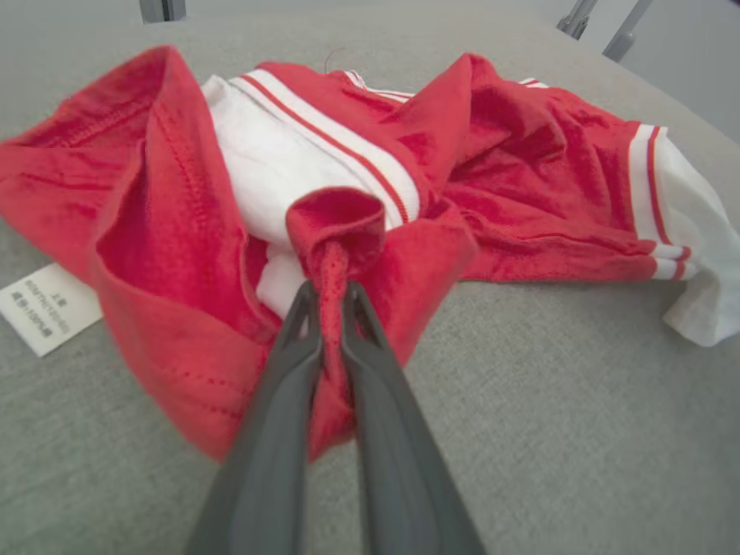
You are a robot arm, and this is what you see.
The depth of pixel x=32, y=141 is 131 millimeters.
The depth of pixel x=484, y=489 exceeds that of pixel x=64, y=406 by 26 millimeters.
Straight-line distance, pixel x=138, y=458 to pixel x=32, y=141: 125 millimeters.
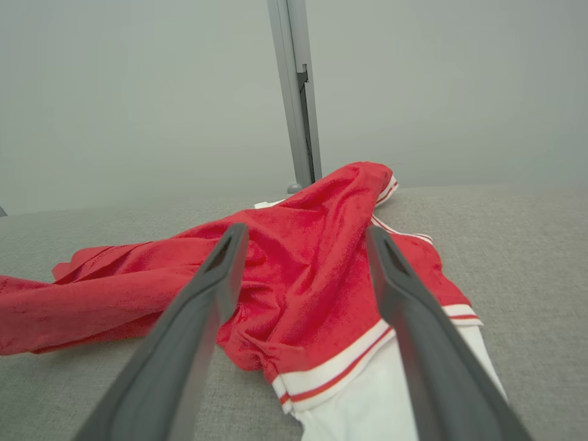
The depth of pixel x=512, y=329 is 192 millimeters.
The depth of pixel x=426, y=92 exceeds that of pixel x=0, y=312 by 371 millimeters.
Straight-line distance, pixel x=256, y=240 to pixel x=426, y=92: 485 millimeters.
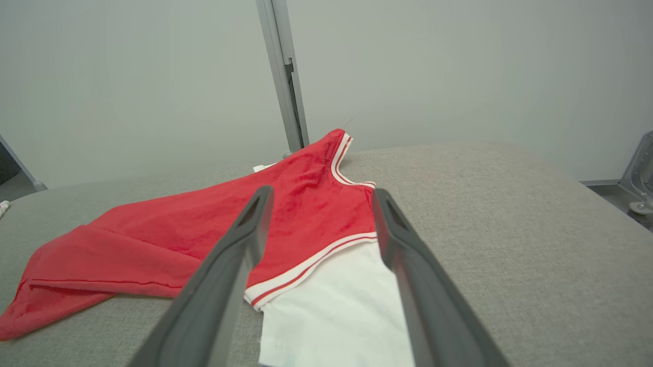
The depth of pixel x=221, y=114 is 697 millimeters.
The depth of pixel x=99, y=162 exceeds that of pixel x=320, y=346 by 629 millimeters.
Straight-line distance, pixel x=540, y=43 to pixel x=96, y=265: 887 millimeters.
